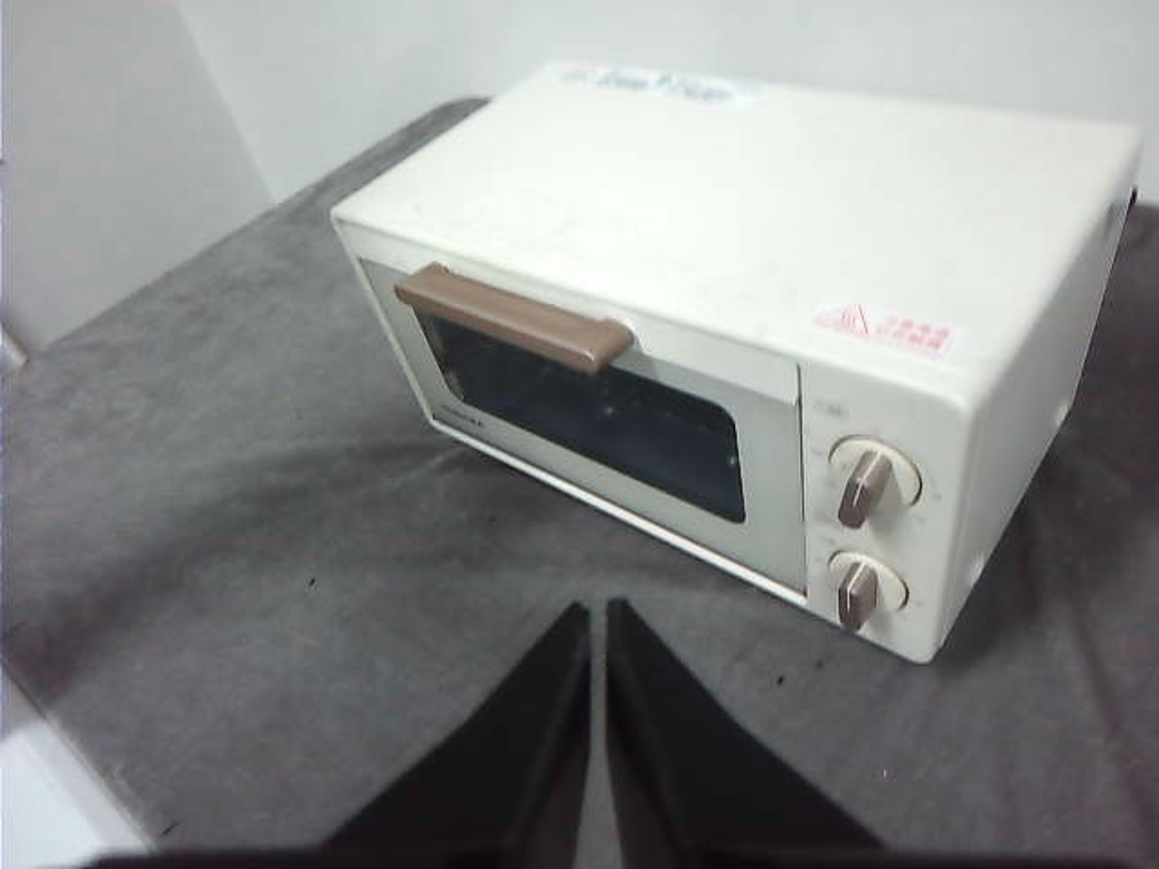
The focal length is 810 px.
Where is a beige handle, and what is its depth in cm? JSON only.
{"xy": [582, 343], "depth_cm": 35.9}
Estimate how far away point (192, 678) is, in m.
0.504
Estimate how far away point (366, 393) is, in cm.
67.8
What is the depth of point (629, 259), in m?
0.375
